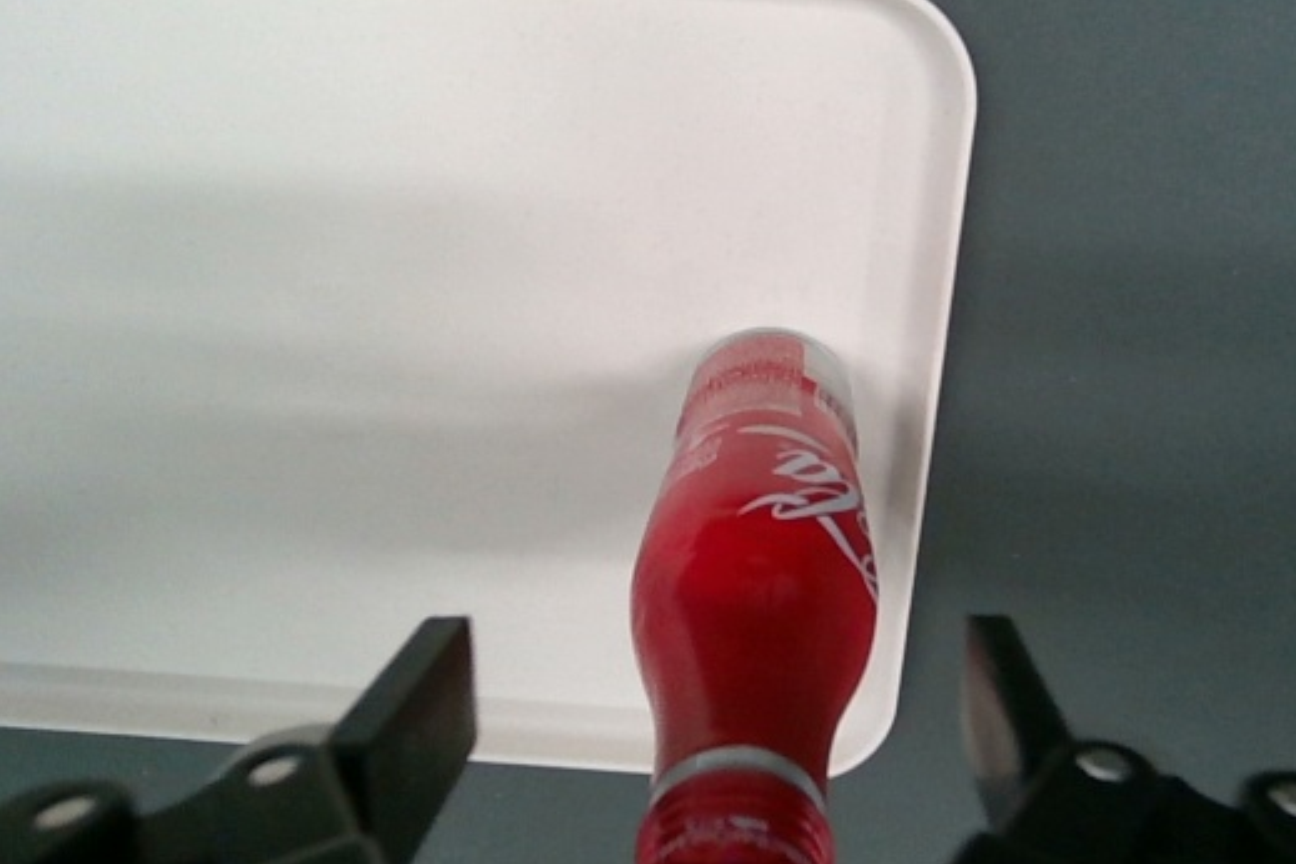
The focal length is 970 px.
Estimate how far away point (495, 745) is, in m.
0.334
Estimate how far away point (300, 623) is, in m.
0.325
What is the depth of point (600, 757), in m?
0.335
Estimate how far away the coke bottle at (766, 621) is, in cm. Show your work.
Physical size ≈ 4.5 cm
Edge pixels: (633, 621), (875, 621)
Size in the image = 875 - 633 = 242 px
Distance = focal length * physical size / size in the image = 970 * 4.5 / 242 = 18.0 cm
